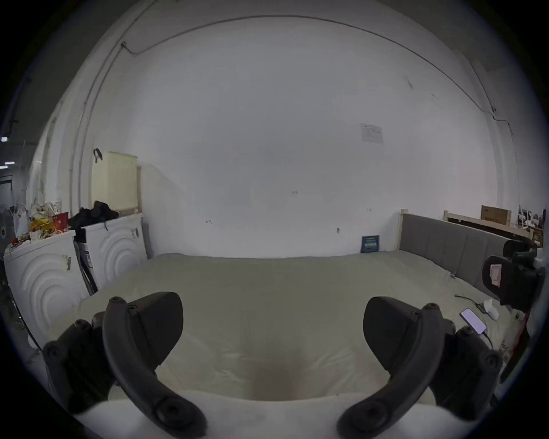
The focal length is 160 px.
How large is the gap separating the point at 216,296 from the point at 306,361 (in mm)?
472

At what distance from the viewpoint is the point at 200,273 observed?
862mm

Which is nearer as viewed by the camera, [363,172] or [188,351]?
[188,351]

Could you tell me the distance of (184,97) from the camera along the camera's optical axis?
39.55 inches

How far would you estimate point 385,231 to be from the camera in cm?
116.6

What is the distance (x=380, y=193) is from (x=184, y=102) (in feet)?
5.96

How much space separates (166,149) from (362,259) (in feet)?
5.72

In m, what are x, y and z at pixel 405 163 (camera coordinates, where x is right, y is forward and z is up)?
(1.159, 1.081, 0.503)

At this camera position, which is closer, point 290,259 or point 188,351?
point 188,351

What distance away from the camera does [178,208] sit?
3.771 ft

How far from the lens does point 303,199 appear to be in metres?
1.14

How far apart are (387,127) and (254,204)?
1.32 m

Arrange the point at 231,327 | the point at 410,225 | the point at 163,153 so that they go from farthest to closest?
the point at 163,153, the point at 410,225, the point at 231,327

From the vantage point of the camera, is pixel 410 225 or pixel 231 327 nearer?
pixel 231 327

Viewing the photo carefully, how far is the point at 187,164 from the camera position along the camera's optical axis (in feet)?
3.61

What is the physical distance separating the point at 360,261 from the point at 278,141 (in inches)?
40.22

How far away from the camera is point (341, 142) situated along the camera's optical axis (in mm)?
1074

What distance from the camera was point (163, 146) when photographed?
1073 mm

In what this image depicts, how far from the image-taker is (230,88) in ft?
3.28

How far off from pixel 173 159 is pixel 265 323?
131.4cm

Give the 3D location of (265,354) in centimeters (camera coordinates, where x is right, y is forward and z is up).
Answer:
(-2.6, 35.8, -38.1)

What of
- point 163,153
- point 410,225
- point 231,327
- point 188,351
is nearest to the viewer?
point 188,351

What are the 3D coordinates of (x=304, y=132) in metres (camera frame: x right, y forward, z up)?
(0.218, 1.067, 0.648)
